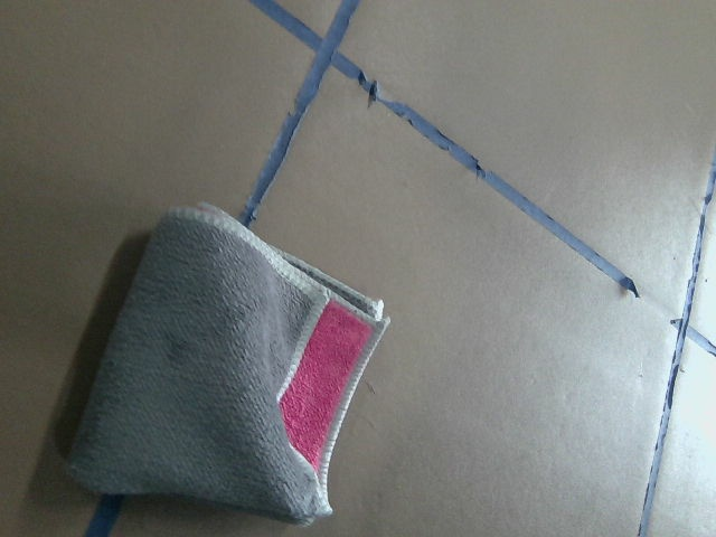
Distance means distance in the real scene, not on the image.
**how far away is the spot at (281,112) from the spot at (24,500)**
around 22.2 centimeters

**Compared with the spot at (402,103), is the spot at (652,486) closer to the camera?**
no

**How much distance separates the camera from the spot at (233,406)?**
around 22.3 centimeters

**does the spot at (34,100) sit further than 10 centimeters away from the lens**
yes

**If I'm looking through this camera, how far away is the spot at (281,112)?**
around 29.1 centimeters

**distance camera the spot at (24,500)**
around 21.8 centimeters

